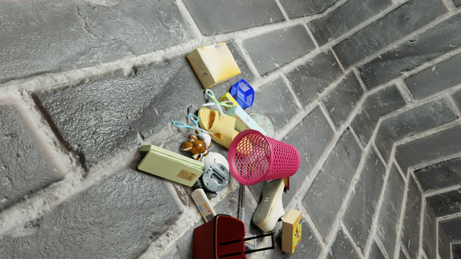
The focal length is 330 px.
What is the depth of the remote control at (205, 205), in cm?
98.2
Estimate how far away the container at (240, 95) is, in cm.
133.9
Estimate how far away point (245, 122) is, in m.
1.23
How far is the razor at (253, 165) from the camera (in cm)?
126.3
